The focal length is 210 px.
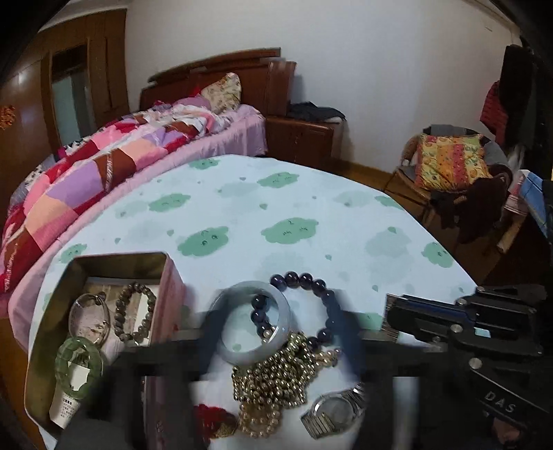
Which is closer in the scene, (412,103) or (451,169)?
(451,169)

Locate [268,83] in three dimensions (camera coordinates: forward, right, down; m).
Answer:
(1.316, -0.077, -1.187)

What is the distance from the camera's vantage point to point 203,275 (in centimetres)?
21.2

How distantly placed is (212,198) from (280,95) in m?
1.485

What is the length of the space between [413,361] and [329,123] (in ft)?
5.160

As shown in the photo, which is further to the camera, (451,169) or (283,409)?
(451,169)

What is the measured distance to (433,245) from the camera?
0.228m

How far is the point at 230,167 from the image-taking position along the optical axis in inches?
15.07

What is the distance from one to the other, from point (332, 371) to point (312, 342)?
30 mm

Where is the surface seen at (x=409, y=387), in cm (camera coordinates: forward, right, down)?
(11.6, 10.6, 12.1)

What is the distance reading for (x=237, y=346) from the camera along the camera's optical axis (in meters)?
0.158

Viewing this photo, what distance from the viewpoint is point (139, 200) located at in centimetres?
30.7

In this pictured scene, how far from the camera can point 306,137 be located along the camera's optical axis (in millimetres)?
1370

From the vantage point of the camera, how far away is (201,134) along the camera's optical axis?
3.535ft

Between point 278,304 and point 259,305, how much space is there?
0.028 meters

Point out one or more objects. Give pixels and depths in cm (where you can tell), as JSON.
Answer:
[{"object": "purple beads", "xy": [304, 280], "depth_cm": 20.0}, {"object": "pale bangle", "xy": [254, 324]}]

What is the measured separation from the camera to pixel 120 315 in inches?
6.28

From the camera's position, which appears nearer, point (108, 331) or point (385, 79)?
point (108, 331)
